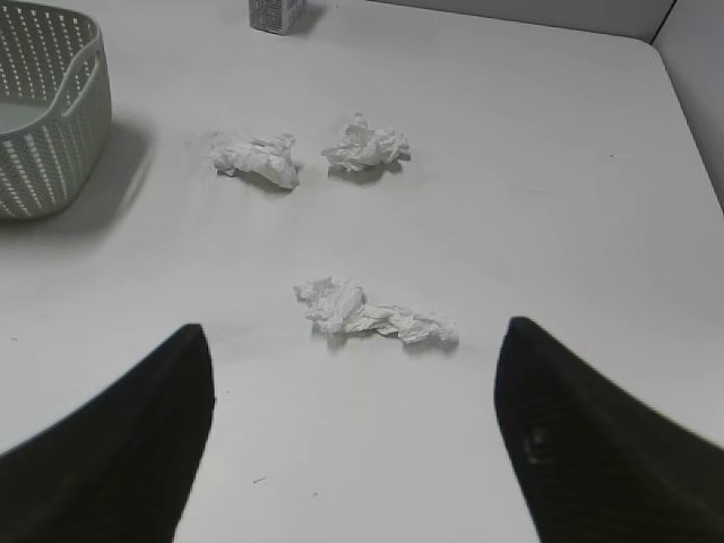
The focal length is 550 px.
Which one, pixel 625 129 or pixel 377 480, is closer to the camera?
pixel 377 480

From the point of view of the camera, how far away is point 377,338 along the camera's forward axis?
361 mm

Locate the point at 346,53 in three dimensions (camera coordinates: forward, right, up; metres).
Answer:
(0.599, -0.019, 0.212)

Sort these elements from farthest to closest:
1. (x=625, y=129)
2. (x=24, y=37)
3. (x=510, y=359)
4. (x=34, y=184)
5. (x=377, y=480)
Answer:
(x=625, y=129) → (x=24, y=37) → (x=34, y=184) → (x=377, y=480) → (x=510, y=359)

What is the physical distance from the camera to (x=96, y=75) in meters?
0.40

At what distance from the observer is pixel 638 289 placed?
403mm

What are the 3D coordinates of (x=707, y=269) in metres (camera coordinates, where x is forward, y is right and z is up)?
(0.421, 0.258, -0.014)

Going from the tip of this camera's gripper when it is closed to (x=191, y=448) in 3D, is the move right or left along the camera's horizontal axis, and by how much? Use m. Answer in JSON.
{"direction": "left", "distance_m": 0.032}

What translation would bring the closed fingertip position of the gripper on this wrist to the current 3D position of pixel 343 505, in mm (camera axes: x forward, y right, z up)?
(171, -10, -107)

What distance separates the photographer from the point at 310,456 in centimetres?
30.8

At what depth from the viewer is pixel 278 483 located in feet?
0.97

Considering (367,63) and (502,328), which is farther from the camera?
(367,63)

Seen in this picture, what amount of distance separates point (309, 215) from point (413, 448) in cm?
19.6

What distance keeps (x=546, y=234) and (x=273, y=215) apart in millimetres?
214

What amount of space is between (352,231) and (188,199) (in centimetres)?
13.1

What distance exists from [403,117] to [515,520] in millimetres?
359

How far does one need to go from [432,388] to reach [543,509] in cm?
24.3

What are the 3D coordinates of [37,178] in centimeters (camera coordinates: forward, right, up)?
(36.6, -21.4, 4.8)

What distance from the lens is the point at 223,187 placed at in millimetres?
447

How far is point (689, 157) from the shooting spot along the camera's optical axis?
0.51 meters

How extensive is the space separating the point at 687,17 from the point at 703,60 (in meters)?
0.08

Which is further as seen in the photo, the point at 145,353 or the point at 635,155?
the point at 635,155

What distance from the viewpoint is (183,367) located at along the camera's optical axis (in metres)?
0.10

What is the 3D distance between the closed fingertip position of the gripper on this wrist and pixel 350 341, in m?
0.24

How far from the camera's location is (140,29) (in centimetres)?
60.6

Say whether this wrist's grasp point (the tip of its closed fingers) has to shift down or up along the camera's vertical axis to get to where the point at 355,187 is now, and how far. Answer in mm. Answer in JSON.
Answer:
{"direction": "up", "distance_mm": 78}

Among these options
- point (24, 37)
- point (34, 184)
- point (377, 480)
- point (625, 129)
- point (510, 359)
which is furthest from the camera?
point (625, 129)
